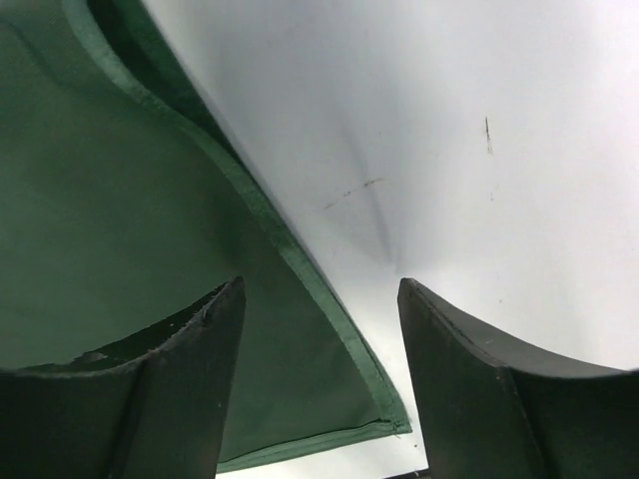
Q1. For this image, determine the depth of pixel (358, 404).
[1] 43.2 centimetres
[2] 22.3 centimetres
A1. 2

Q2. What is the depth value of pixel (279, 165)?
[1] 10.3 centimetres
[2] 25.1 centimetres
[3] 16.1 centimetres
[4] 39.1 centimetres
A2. 3

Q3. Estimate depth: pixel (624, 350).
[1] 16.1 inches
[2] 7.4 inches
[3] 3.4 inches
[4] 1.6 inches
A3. 2

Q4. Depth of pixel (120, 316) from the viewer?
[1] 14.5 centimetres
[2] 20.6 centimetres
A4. 2

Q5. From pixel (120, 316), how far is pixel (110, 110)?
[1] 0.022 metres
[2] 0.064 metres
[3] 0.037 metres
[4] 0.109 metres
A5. 4

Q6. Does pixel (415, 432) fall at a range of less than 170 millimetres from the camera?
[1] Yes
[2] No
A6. 2

